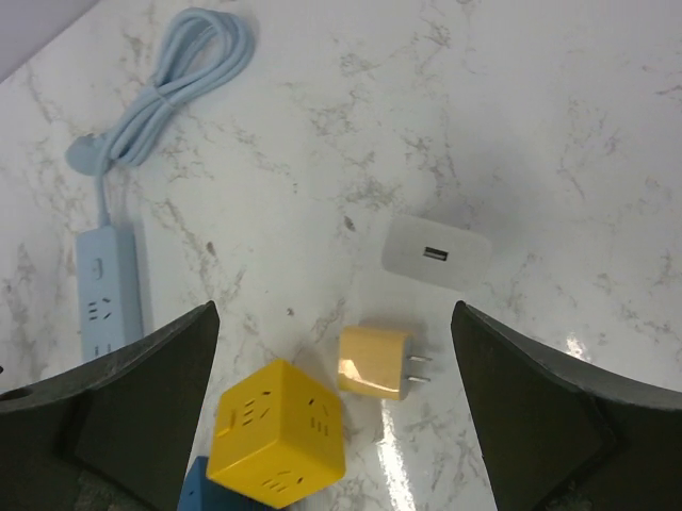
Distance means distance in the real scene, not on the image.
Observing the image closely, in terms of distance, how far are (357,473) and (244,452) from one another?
0.309 feet

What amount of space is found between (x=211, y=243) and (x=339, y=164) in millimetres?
131

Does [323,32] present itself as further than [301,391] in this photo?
Yes

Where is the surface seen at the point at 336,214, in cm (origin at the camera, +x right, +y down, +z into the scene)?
(-0.2, -3.1, 30.9)

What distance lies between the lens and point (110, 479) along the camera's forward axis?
3.15 inches

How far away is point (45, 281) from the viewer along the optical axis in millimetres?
449

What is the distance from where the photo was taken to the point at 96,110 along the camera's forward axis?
1.438 feet

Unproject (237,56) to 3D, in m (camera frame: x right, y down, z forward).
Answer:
(-0.087, -0.170, 0.353)

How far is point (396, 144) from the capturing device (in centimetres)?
29.4

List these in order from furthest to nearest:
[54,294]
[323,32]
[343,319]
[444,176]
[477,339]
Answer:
1. [54,294]
2. [323,32]
3. [343,319]
4. [444,176]
5. [477,339]

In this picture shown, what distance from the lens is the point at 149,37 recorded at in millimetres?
414

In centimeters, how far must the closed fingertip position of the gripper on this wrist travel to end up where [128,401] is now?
7.6

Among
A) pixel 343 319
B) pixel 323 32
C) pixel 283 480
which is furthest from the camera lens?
pixel 323 32

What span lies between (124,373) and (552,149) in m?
0.26

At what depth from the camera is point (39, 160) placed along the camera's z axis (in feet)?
1.55

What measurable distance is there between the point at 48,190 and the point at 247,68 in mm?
281

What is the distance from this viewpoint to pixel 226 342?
1.116 feet

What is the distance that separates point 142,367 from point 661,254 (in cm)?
25.7

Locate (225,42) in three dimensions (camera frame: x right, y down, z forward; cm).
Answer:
(-9.5, -17.9, 34.4)

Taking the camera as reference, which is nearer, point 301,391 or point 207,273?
point 301,391

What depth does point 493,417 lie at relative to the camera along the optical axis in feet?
0.36

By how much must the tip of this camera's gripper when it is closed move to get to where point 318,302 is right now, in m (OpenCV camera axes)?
(-0.014, 0.014, 0.160)

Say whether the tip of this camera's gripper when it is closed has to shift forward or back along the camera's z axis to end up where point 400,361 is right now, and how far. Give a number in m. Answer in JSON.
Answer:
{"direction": "forward", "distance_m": 0.103}

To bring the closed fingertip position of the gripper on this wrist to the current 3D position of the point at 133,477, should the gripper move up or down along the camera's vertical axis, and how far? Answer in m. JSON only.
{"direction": "down", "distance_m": 0.027}

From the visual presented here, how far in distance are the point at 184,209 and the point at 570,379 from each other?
1.152ft

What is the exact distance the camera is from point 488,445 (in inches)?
4.53
